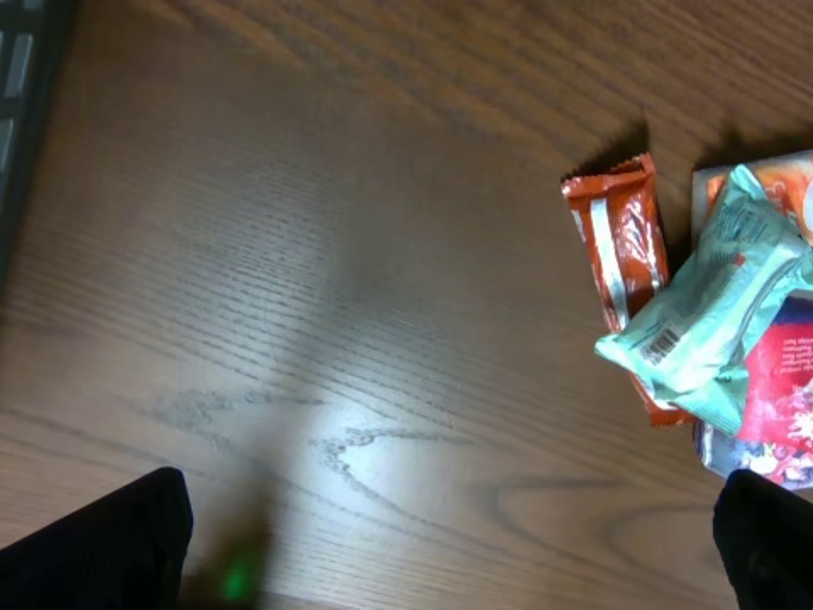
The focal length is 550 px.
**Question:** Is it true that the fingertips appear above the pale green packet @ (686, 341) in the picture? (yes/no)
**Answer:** no

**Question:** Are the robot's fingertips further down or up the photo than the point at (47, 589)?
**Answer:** up

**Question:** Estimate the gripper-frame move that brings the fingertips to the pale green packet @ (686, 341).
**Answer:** 12.2 cm right, 6.8 cm down, 17.5 cm forward

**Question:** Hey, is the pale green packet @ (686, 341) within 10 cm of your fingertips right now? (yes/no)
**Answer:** no

